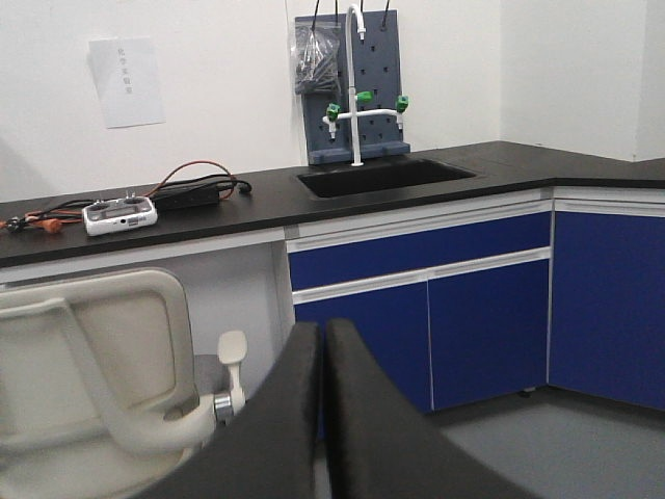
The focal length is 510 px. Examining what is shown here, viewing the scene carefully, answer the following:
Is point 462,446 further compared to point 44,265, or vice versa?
point 462,446

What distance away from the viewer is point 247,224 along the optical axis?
1271 mm

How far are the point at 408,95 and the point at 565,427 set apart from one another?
1297mm

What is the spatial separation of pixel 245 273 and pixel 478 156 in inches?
36.66

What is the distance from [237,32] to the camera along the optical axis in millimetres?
1832

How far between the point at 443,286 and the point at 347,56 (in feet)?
2.938

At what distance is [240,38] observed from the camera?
1841 millimetres

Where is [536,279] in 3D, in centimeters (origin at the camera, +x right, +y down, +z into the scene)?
(64.7, 15.5, 154.4)

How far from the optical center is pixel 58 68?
1727 mm

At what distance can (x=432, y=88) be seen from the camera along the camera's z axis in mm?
2080

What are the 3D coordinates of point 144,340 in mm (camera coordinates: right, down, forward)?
(-262, 169, 775)

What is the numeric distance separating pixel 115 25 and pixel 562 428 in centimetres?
190.5

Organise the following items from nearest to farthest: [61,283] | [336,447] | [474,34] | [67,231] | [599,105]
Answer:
[336,447] → [61,283] → [67,231] → [599,105] → [474,34]

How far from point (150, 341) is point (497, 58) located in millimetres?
1862

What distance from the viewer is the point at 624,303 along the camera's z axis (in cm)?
145.4

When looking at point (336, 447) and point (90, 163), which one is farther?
point (90, 163)

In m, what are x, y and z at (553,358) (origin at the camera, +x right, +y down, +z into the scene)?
(0.733, 0.411, 1.630)

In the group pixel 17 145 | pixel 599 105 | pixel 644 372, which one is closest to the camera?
pixel 644 372

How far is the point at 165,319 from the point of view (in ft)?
2.540

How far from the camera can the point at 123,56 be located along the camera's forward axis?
1.763 m

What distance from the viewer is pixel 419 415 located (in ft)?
0.260

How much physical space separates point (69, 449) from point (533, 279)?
50.19 inches
